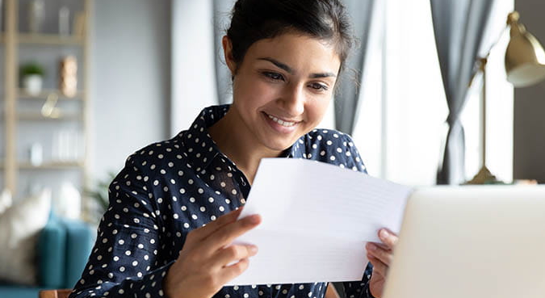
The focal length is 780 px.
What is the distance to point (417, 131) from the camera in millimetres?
3769

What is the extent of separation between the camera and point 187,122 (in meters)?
5.98

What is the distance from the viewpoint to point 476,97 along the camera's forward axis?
3254 mm

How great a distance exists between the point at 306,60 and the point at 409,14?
2.59 metres

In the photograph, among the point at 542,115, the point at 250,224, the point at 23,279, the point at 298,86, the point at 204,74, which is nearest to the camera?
the point at 250,224

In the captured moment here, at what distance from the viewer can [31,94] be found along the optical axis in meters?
5.67

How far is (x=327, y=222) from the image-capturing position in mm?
984

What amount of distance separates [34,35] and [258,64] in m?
4.76

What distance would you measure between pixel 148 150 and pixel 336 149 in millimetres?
405

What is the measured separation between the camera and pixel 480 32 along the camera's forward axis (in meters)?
2.59

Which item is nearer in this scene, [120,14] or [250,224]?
[250,224]

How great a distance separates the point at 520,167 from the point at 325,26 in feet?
4.45

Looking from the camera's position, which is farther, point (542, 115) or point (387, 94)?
point (387, 94)

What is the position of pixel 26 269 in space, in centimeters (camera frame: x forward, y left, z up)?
(377, 119, -58)

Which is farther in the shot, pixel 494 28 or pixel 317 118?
pixel 494 28

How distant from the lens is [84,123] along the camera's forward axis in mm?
5791

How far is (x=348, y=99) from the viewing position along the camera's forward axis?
333 cm

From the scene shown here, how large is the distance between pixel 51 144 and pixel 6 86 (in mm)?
539

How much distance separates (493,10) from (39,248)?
7.91 feet

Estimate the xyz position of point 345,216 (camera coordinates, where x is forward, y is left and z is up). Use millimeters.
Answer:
(990, -94, -87)

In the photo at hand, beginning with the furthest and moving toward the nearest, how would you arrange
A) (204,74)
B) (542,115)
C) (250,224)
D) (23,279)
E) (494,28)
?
(204,74), (23,279), (494,28), (542,115), (250,224)

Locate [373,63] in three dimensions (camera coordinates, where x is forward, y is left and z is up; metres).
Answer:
(3.90, -0.51, 0.43)

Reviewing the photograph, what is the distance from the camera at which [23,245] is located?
3.77m
